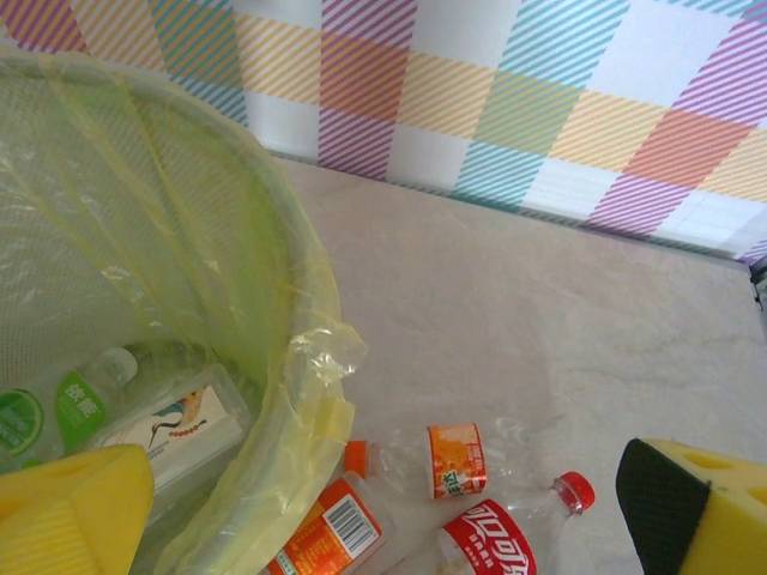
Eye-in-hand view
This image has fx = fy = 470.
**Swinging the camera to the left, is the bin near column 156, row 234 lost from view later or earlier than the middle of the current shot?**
later

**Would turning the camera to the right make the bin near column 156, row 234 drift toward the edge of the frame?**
yes

